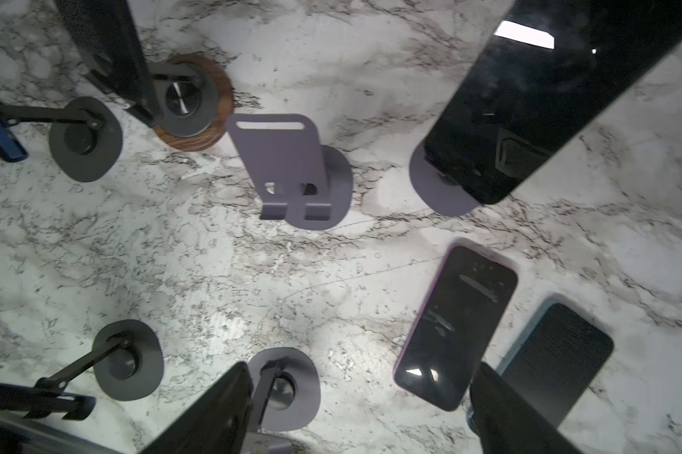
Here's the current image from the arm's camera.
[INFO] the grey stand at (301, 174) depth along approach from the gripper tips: 12.9 cm
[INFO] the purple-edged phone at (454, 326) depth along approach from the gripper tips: 13.2 cm
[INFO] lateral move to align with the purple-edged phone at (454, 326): right: 8.6 cm
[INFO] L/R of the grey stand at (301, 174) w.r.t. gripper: left
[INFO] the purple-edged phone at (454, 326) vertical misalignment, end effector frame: down: 10.7 cm
